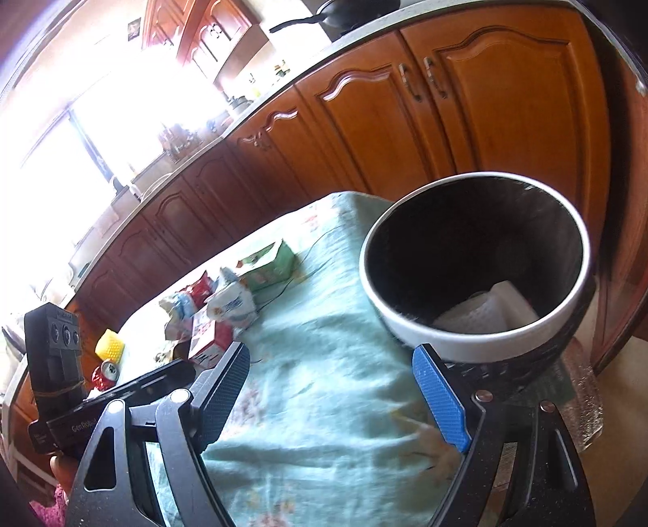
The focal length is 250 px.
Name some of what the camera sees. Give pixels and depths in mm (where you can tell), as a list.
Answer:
- yellow foam net (110,345)
- crushed red can (106,371)
- white-rimmed trash bin (486,345): 113 mm

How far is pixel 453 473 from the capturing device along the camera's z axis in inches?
4.27

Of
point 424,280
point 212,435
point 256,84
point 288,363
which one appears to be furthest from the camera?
point 256,84

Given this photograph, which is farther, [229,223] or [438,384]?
[229,223]

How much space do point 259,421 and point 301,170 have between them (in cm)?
107.2

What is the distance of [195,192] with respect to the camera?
1.247 meters

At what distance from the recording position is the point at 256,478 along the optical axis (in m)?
0.134

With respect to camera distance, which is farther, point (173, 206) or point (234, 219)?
point (234, 219)

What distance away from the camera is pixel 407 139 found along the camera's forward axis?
60.7 cm

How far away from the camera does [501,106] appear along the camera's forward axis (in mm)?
350

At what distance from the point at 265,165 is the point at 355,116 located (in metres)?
0.707

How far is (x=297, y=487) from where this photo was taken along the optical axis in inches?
4.62

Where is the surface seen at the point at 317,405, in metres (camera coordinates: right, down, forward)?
(-0.009, 0.088, 0.156)

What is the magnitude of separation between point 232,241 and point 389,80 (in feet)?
4.170

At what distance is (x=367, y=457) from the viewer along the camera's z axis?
115 millimetres

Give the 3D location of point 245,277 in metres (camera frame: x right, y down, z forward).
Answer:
(-0.104, -0.001, 0.295)

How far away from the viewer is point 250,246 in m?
0.409

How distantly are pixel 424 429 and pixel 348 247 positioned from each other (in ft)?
0.642
